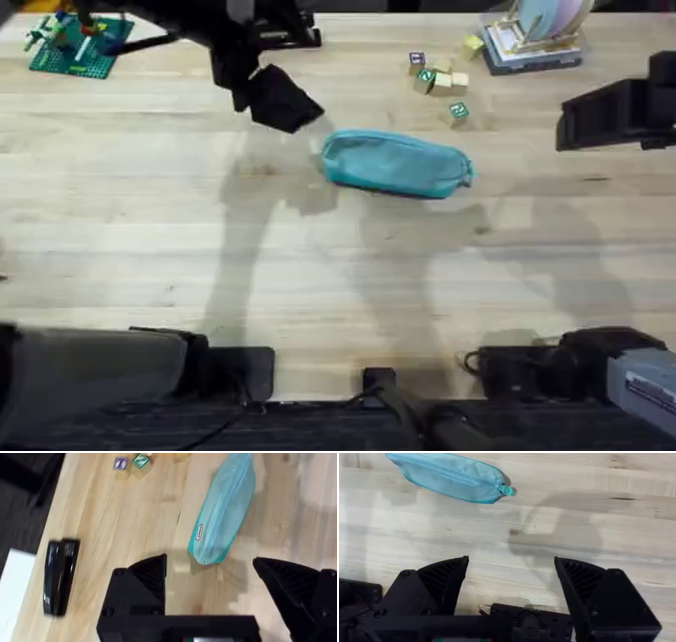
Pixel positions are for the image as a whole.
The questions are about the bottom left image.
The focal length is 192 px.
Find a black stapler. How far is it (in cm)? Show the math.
Pixel: (59, 575)
Edge pixels: (45, 574), (72, 578)
Apparent span = sqrt((72 - 45)**2 + (578 - 574)**2) = 27 px
Actual span ~ 5.8 cm
Depth = focal length * actual span / apparent span = 192 * 5.8 / 27 = 41.2 cm
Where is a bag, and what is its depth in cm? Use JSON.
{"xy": [223, 510], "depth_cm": 32.1}
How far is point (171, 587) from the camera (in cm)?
41.0
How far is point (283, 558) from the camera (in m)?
0.388
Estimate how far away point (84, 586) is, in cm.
43.7
